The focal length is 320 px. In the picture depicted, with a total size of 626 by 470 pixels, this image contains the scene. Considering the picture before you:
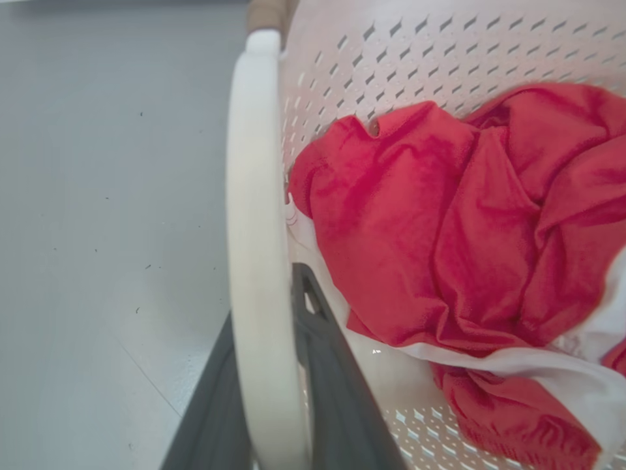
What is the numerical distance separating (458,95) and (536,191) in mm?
73

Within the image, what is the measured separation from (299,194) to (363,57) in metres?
0.08

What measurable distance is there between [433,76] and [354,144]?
58 mm

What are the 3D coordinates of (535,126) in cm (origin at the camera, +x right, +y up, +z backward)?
(12.7, 6.2, -18.9)

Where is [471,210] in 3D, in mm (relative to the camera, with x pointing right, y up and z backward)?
(91, 14, -191)

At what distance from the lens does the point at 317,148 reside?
17.6cm

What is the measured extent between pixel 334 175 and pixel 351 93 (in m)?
0.04

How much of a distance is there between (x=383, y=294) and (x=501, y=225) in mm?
82

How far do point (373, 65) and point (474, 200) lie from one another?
0.10 m

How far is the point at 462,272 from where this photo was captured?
0.636 ft

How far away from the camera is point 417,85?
0.18 meters

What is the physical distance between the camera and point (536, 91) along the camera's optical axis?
0.19 meters

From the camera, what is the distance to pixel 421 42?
0.524 feet

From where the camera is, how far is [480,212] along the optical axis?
0.19m

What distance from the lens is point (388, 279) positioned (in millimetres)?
179

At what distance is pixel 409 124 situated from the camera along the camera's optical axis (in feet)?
0.63

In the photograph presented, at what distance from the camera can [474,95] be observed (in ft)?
0.65

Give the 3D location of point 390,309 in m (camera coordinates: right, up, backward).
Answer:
(0.042, -0.041, -0.180)
